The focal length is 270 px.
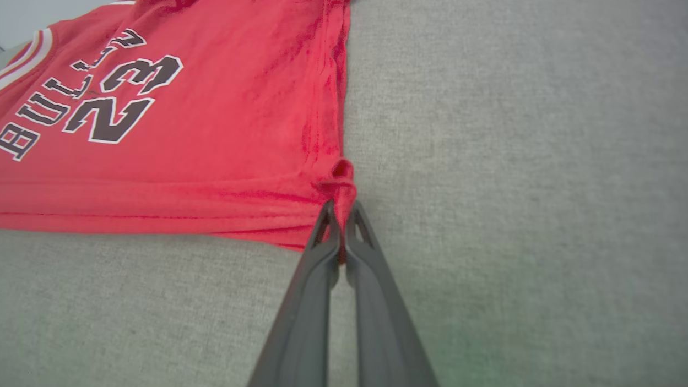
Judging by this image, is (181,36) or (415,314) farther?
(181,36)

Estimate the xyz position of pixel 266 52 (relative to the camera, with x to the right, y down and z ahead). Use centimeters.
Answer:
(-5.6, -10.2, 19.2)

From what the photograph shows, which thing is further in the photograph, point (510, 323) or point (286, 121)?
point (286, 121)

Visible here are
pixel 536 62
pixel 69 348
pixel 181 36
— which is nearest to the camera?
pixel 69 348

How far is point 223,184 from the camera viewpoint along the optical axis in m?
0.144

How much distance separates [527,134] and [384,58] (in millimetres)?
99

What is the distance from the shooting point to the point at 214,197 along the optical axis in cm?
14.3

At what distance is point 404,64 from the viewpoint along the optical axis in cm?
17.2

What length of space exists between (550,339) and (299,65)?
199 millimetres

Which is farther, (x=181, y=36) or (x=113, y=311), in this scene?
(x=181, y=36)

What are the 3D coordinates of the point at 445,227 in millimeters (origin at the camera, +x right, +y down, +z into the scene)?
(45, 15, 120)

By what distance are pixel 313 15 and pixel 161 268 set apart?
202mm

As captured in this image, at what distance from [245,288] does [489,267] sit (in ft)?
0.350

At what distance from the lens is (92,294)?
136 millimetres

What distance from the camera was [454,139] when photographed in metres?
0.140

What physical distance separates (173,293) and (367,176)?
0.365 feet

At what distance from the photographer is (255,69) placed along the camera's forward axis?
186 millimetres

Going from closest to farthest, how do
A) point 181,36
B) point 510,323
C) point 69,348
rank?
point 510,323 → point 69,348 → point 181,36

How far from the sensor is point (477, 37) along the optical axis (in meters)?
0.174

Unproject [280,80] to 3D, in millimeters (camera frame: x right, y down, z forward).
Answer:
(-43, -77, 181)

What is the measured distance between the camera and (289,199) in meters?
0.133

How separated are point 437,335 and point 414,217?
49 millimetres

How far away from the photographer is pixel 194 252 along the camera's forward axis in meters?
0.135
